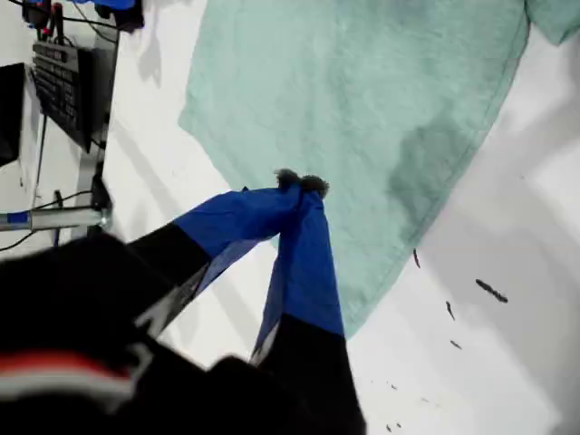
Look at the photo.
Out of the spot at column 158, row 157 and the t-shirt seen at column 362, row 110, which one is the farther away?
=> The spot at column 158, row 157.
Depth of the spot at column 39, row 181 from the viewer, in centimeters? Roughly is fine.
=> Approx. 94 cm.
Relative to the camera, is the spot at column 118, row 47 nearer than the spot at column 507, row 339? Reply YES or NO.
=> NO.
Hey, which is nearer the camera, the spot at column 518, row 206 or the spot at column 43, row 66?
=> The spot at column 518, row 206.
